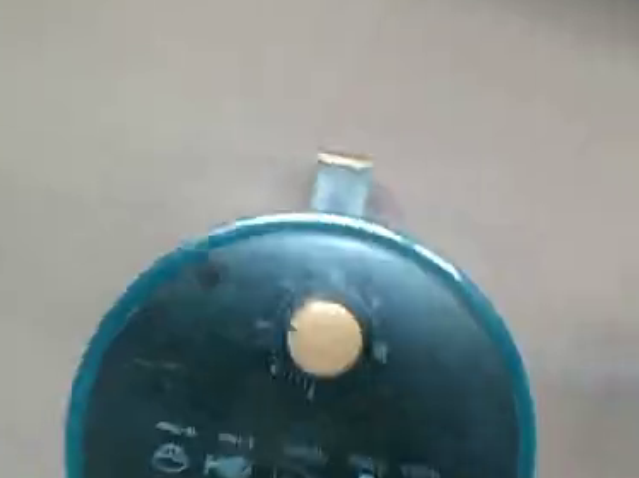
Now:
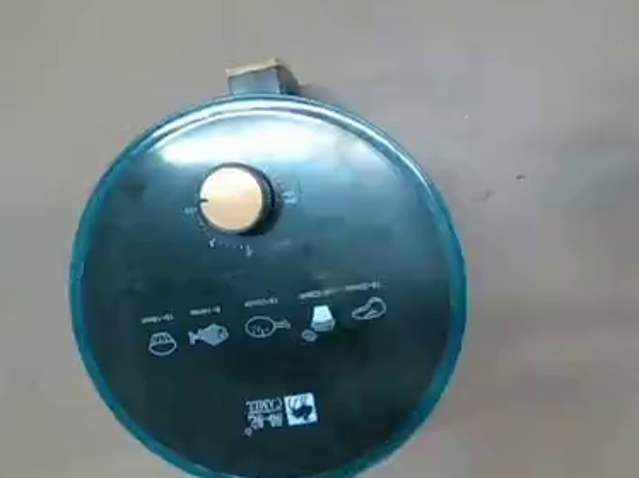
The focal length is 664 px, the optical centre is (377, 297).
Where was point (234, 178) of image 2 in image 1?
[335, 319]
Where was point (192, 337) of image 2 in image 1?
[209, 462]
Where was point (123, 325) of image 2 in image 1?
[133, 422]
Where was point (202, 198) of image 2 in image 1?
[291, 326]
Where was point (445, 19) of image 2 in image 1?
[524, 173]
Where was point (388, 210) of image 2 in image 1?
[476, 402]
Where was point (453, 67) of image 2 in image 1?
[516, 221]
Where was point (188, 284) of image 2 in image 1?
[228, 404]
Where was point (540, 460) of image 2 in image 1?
out of view
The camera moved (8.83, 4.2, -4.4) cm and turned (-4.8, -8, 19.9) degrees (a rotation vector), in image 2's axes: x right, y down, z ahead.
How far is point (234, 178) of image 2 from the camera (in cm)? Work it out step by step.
Same point in image 1: (335, 319)
Lens distortion: small
Corrected for the turn = (335, 319) rotated by (4.8, 8, -19.9) degrees = (426, 261)
Disparity in x = 426 - 234 = 192 px
Pixels from centre = 426 - 377 = 49 px
Depth = (focal length * move right - pixels from centre * move ahead) / disparity = (664 * 8.83 - 49 * (-4.4)) / 192 = (5863.12 - (-215.6)) / 192 = 6078.72 / 192 = 31.7 cm
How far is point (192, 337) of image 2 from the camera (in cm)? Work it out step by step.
Same point in image 1: (209, 462)
Lens distortion: small
Corrected for the turn = (209, 462) rotated by (4.8, 8, -19.9) degrees = (359, 432)
Disparity in x = 359 - 192 = 167 px
Pixels from centre = 359 - 377 = -18 px
Depth = (focal length * move right - pixels from centre * move ahead) / disparity = (664 * 8.83 - (-18) * (-4.4)) / 167 = (5863.12 - 79.2) / 167 = 5783.92 / 167 = 34.6 cm
